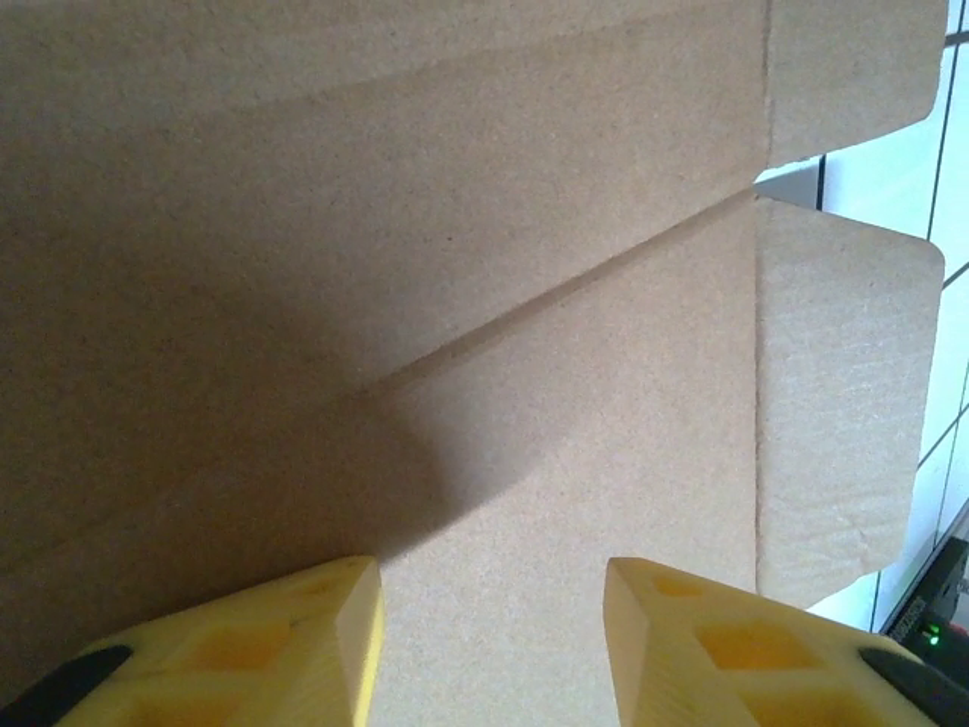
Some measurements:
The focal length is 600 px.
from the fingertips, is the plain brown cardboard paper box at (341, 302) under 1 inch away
no
